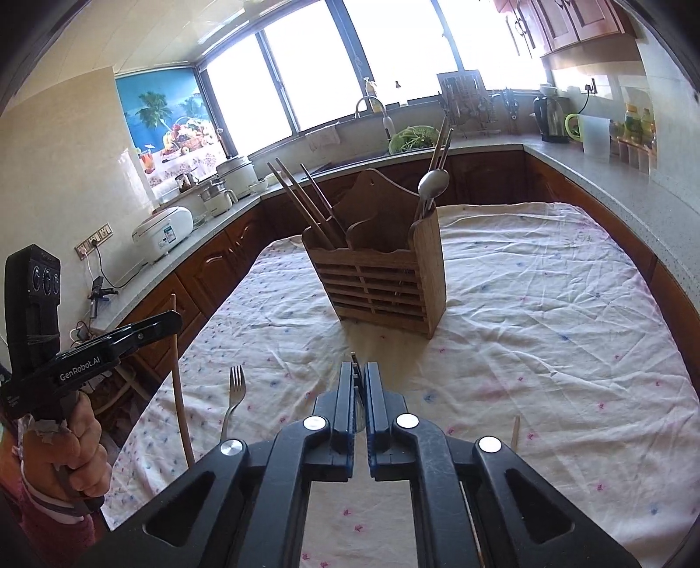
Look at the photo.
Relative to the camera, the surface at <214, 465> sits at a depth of six centimetres.
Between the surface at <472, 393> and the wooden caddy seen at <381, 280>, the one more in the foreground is the surface at <472, 393>.
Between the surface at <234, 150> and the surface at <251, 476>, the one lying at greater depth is the surface at <234, 150>.
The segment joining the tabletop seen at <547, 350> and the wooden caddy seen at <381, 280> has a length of twenty centimetres.
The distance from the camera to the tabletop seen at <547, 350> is twenty-three centimetres.
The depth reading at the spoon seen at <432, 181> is twenty-three centimetres.
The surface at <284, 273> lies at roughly fifty-seven centimetres from the camera.
